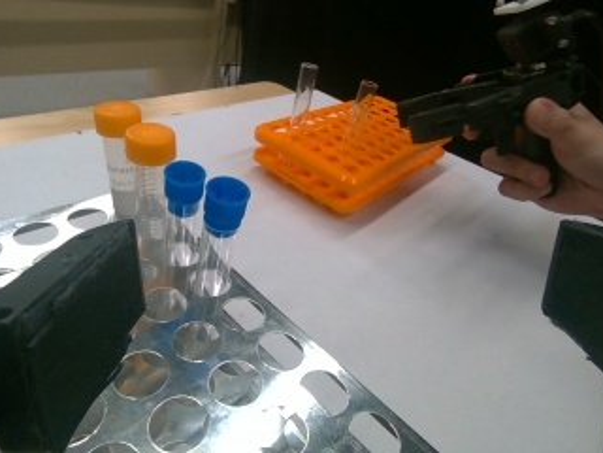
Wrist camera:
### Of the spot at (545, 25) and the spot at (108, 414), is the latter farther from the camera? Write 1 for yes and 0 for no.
0

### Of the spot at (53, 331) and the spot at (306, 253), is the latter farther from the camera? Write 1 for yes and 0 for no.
1

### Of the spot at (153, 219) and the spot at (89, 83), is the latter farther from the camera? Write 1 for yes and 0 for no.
1

